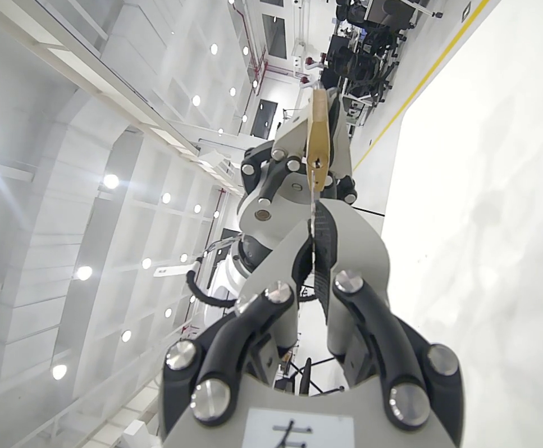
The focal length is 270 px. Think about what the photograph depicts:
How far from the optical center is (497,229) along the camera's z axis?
23.7 cm

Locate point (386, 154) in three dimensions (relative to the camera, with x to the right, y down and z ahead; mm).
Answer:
(1484, -903, 3276)

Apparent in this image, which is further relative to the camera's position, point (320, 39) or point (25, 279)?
point (320, 39)

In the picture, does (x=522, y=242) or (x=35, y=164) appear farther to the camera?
(x=35, y=164)

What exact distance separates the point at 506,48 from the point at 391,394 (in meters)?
0.403

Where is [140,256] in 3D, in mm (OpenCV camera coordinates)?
(-2237, 556, 4827)

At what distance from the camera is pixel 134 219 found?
453.1 centimetres

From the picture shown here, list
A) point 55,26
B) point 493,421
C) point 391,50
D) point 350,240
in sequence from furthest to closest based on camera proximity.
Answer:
point 391,50
point 55,26
point 493,421
point 350,240

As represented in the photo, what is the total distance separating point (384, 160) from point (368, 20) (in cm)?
193.4

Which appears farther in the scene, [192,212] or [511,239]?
[192,212]

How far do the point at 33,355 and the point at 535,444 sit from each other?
4.628 m

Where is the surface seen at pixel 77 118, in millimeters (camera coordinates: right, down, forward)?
(-2242, -1220, 3171)

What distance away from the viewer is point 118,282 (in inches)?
175.92

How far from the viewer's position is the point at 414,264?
402mm

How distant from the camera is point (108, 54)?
10.520ft

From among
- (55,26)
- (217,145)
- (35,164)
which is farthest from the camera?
(217,145)

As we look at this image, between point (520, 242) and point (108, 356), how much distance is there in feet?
18.518

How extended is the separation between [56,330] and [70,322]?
260 mm

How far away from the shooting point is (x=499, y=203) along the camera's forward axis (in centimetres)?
24.0

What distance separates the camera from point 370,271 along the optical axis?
91 millimetres

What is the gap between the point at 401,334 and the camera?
6.8cm

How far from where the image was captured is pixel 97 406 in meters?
4.463

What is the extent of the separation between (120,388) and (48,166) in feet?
13.317
